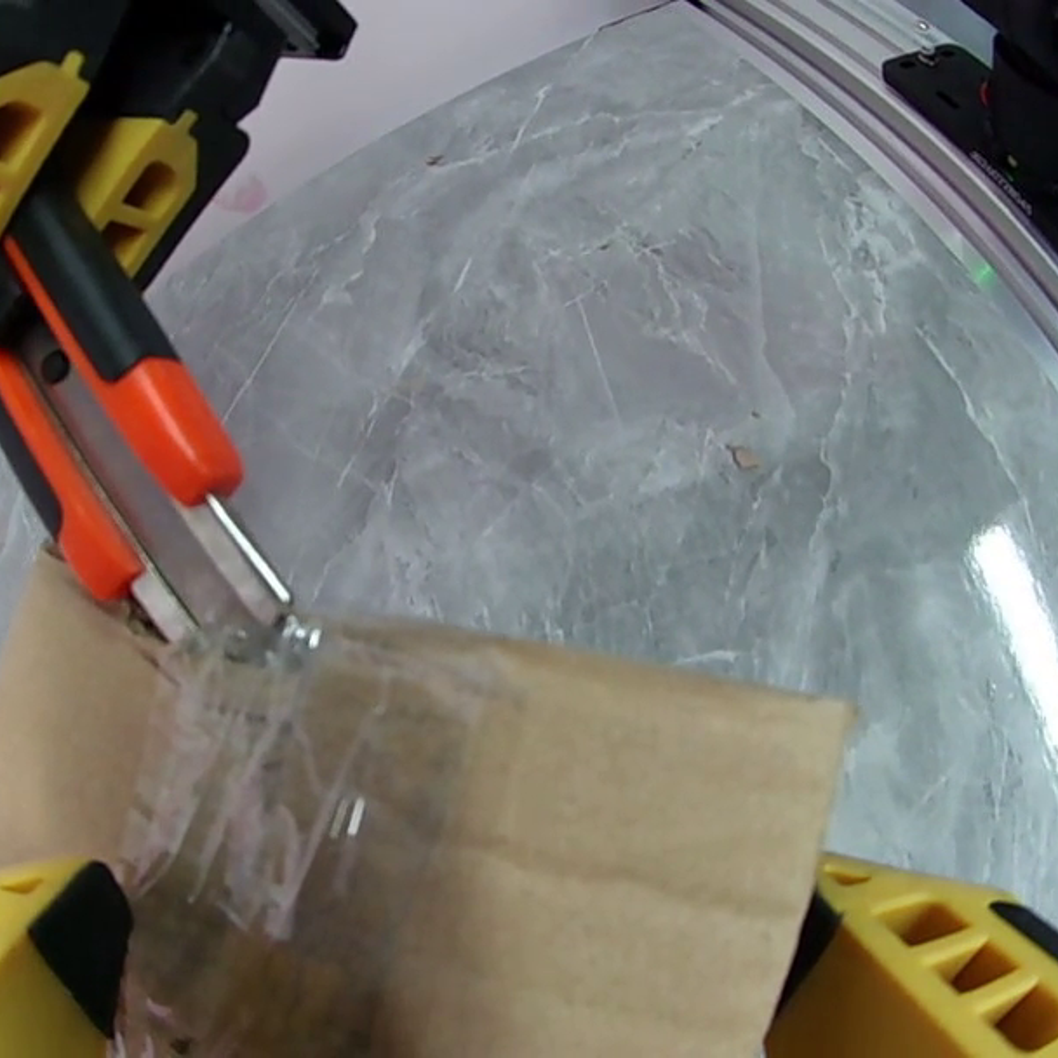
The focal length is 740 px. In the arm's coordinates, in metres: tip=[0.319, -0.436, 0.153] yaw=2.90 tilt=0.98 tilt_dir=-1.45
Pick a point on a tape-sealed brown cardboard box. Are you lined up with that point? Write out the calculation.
Tape-sealed brown cardboard box: at (576, 837)
Going straight down, the gripper lands at: (455, 904)
Offset right in the picture ≈ 0.023 m
Offset up in the picture ≈ 0.009 m
Picture right, in the arm's axes = (cos(yaw), sin(yaw)) = (cos(2.90), sin(2.90)) = (-0.971, 0.239)
Picture up, in the arm's axes = (-sin(yaw), cos(yaw)) = (-0.239, -0.971)
Move = offset right · picture right + offset up · picture up = 0.023 · (-0.971, 0.239) + 0.009 · (-0.239, -0.971) = (-0.024, -0.003) m
Target = tip + move = (0.319, -0.436) + (-0.024, -0.003) = (0.295, -0.439) m
Distance to move = √((-0.024)² + (-0.003)²) = 0.024 m
Lined up (within 0.02 m)? 0.024 ≥ 0.02, so no
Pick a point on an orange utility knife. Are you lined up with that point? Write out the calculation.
Orange utility knife: at (155, 418)
Going straight down, the gripper lands at: (455, 904)
Offset right in the picture ≈ -0.023 m
Offset up in the picture ≈ 0.060 m
Picture right, in the arm's axes = (cos(yaw), sin(yaw)) = (cos(2.90), sin(2.90)) = (-0.971, 0.239)
Picture up, in the arm's axes = (-sin(yaw), cos(yaw)) = (-0.239, -0.971)
Move = offset right · picture right + offset up · picture up = -0.023 · (-0.971, 0.239) + 0.060 · (-0.239, -0.971) = (0.008, -0.064) m
Target = tip + move = (0.319, -0.436) + (0.008, -0.064) = (0.327, -0.500) m
Distance to move = √(0.008² + (-0.064)²) = 0.064 m
Lined up (within 0.02 m)? 0.064 ≥ 0.02, so no
